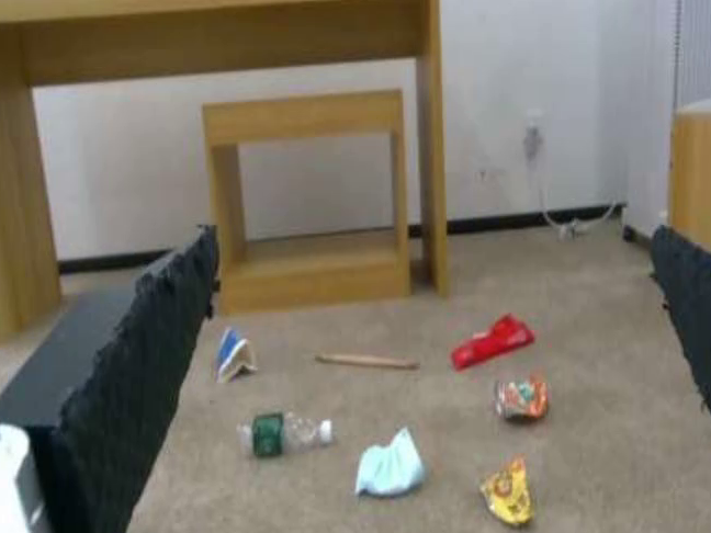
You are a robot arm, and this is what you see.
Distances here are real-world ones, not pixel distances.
Point (559,49) from point (244,186), distance?
4.5 feet
Find the distance between point (388,74) and the camera.
7.1 feet
Is point (244,186) more in the foreground than point (462,331)?
no
Point (89,208) is how far from point (388,74)?
4.2 feet
How far back from the lens is point (514,192)?
7.3 feet
Find the distance between point (514,192) and point (462,331).
3.3 feet
Out of point (635,146) and point (559,49), which one is the farther away?
point (559,49)
What is the distance between the camera and point (89,208)?
7.2 feet
